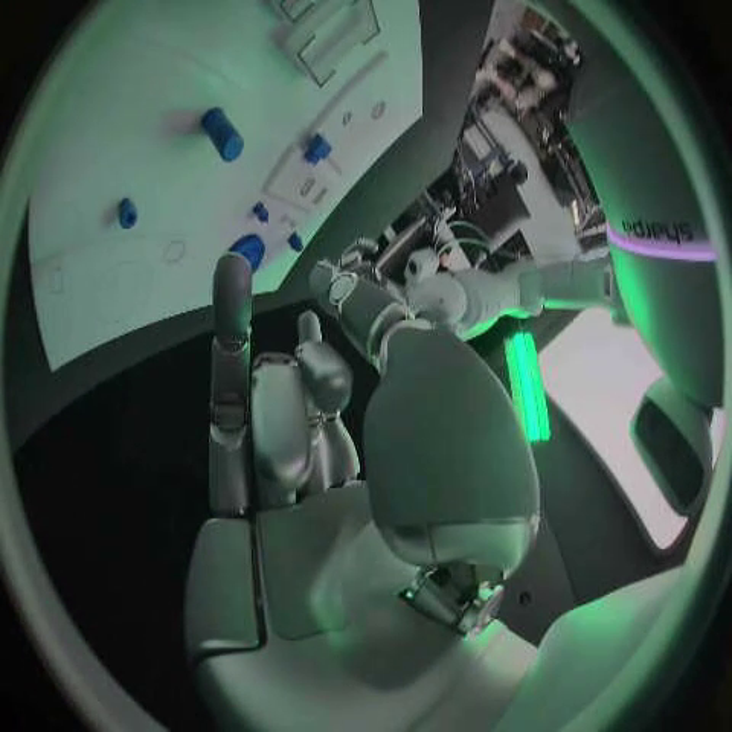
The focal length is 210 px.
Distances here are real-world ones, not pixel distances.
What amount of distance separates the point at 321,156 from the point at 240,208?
10.0cm

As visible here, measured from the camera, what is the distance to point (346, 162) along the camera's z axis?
0.783ft

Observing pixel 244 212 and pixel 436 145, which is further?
pixel 436 145

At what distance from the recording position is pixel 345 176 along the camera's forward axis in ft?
0.868

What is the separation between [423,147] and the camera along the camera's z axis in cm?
33.7

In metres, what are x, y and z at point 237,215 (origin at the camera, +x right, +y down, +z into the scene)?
(-0.138, -0.132, 0.181)

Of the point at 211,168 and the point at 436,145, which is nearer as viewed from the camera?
the point at 211,168

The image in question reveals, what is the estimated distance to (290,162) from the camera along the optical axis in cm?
17.3

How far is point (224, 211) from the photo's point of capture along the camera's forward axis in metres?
0.162

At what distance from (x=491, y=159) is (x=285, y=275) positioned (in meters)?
1.412

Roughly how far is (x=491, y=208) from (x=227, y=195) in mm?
1501

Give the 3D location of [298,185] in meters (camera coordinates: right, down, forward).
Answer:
(-0.078, -0.177, 0.210)

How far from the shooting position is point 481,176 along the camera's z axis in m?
1.027

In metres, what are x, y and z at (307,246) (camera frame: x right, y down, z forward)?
(-0.104, -0.183, 0.366)

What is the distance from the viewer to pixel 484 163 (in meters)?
0.929

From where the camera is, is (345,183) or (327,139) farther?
(345,183)

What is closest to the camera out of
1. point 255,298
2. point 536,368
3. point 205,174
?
point 205,174

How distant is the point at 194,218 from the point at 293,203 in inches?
5.28

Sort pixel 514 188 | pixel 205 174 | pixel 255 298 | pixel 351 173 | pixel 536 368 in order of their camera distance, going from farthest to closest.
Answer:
pixel 514 188 > pixel 536 368 > pixel 255 298 > pixel 351 173 > pixel 205 174

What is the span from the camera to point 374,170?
30.7 cm

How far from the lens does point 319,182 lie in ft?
0.769

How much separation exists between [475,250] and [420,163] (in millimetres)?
1058

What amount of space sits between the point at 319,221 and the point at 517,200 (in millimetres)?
1398
